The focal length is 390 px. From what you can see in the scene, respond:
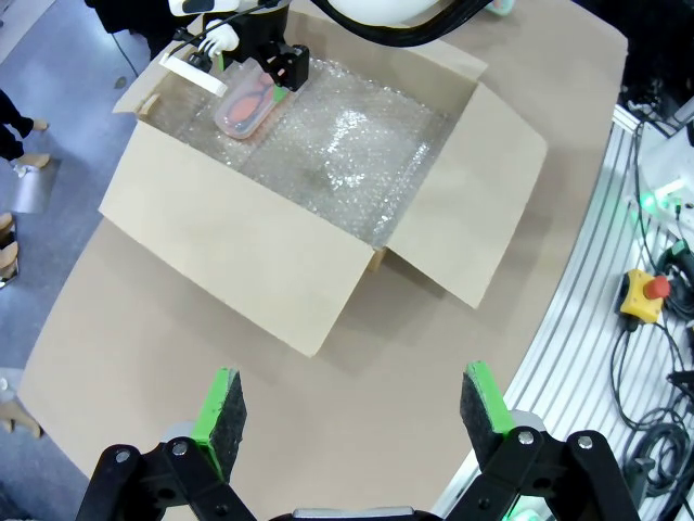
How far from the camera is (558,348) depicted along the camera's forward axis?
596mm

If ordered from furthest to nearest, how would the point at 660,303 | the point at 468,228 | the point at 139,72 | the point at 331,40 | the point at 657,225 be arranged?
the point at 139,72
the point at 657,225
the point at 660,303
the point at 331,40
the point at 468,228

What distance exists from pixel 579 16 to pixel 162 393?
3.300ft

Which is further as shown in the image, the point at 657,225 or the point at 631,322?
the point at 657,225

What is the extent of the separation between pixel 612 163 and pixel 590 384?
0.46 metres

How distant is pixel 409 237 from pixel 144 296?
35.3 cm

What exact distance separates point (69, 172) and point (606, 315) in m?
2.08

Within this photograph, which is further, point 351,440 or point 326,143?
point 326,143

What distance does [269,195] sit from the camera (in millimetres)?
399

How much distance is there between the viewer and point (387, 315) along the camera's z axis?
469 mm

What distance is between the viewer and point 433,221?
38.9 centimetres

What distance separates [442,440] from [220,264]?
1.080 ft

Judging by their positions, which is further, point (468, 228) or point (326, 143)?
point (326, 143)

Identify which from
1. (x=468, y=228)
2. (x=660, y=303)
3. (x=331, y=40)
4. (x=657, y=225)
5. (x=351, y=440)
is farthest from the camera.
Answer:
(x=657, y=225)

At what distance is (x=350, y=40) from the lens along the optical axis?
48.1cm

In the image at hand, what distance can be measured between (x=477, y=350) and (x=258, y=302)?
0.875 ft

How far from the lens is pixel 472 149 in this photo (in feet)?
1.34

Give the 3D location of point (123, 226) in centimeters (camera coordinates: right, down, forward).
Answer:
(-27.5, -4.9, 42.8)

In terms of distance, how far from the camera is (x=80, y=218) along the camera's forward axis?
4.736 feet

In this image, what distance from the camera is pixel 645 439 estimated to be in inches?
21.27

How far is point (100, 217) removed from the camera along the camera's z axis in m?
1.44

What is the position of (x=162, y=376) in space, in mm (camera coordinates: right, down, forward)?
(-238, 141, 456)

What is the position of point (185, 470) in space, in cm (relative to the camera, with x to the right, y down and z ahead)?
(-4.0, 5.1, 8.4)
